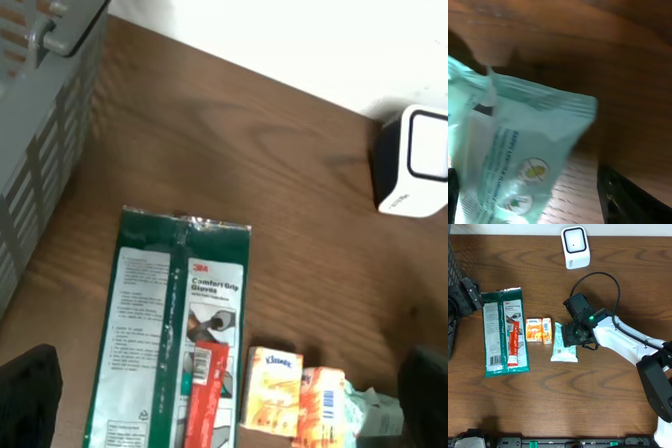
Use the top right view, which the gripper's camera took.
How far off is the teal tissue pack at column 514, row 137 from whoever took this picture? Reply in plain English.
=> About 7.6 cm.
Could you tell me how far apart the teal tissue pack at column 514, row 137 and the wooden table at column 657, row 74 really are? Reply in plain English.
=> About 6.7 cm, straight-line.
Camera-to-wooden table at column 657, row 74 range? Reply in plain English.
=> The depth is 9.4 cm.
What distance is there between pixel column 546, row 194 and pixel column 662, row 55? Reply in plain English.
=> About 7.7 cm.
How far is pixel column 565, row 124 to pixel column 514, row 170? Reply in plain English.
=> About 2.7 cm.
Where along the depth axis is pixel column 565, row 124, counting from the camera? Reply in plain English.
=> Looks like 8.3 cm.
